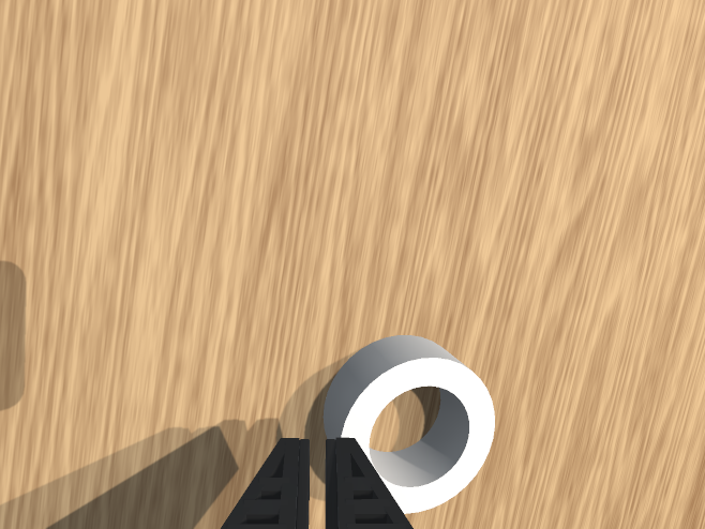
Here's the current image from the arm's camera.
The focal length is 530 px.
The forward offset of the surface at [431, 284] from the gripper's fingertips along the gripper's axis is 0.05 m.
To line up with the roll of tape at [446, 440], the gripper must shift right.
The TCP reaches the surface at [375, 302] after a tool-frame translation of 0.02 m right, 0.02 m up and 0.05 m forward.
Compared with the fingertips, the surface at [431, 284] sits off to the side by 0.04 m right.
